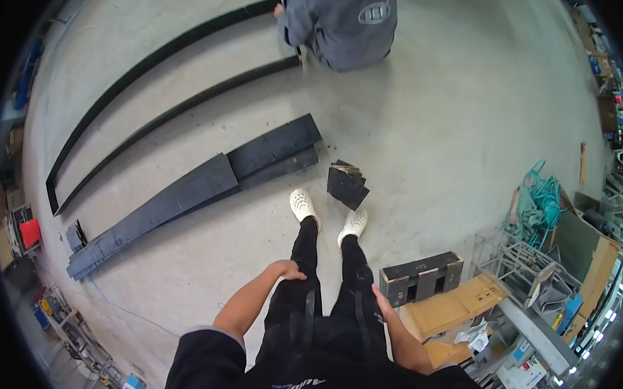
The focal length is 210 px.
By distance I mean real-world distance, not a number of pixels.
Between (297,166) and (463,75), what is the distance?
1389 mm

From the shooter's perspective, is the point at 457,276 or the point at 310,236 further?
the point at 457,276

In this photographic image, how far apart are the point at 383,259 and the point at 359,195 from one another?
23.02 inches

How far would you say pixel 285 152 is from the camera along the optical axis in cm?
105.0

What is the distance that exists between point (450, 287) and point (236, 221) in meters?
1.58

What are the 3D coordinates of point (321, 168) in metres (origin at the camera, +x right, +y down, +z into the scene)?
(0.057, -0.146, 1.176)

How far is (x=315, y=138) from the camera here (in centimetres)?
103.0

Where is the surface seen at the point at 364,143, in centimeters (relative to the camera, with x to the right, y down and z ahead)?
(29.8, -28.6, 115.5)

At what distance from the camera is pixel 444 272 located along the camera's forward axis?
1205 mm

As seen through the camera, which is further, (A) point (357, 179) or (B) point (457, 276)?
(B) point (457, 276)

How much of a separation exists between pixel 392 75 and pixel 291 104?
0.65 meters

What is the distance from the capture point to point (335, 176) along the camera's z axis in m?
1.04

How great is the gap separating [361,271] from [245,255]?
2.708ft

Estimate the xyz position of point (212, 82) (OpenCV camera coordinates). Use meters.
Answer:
(-0.590, -0.659, 1.031)

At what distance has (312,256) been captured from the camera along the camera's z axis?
90.3cm

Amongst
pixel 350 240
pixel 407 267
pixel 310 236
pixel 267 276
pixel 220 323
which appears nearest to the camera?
pixel 220 323

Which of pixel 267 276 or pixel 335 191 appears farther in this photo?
pixel 335 191

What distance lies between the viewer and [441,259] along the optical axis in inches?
48.12

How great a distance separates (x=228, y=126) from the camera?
3.657ft

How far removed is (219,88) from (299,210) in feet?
2.77

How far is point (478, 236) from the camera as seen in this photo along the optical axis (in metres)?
1.27

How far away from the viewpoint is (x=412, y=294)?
48.65 inches

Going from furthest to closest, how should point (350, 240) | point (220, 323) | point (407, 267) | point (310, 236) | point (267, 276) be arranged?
point (407, 267)
point (350, 240)
point (310, 236)
point (267, 276)
point (220, 323)
